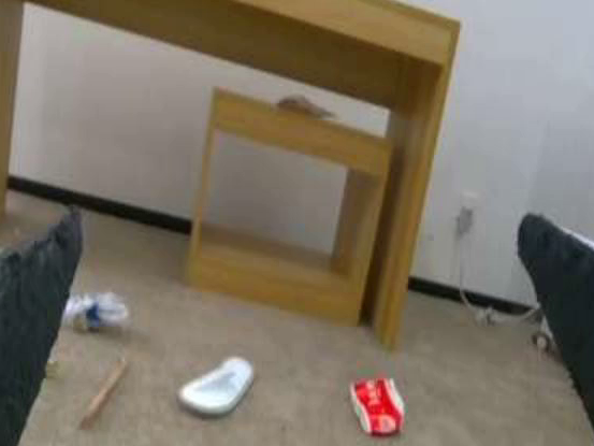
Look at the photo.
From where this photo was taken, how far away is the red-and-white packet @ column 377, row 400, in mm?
Approximately 1240 mm.
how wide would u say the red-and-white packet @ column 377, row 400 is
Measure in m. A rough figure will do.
0.11 m, roughly.
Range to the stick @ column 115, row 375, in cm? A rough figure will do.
Somewhere near 109 cm.
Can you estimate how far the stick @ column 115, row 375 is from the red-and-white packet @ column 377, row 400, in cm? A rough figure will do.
61 cm or so.
